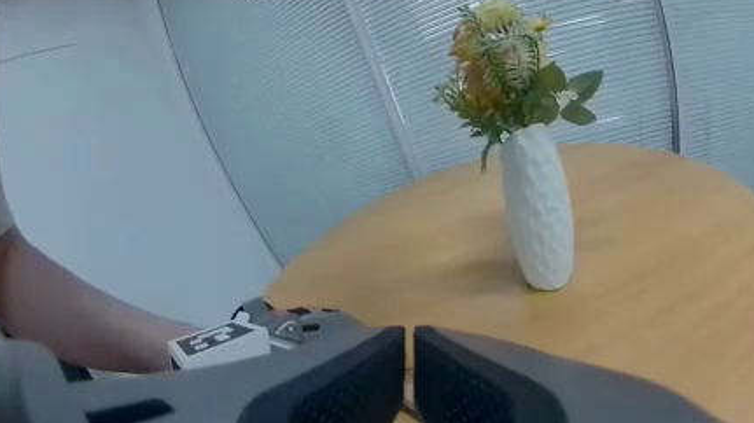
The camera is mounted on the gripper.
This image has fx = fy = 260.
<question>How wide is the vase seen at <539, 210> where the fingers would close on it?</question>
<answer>About 71 millimeters</answer>
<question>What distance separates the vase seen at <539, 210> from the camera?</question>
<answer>About 257 millimeters</answer>
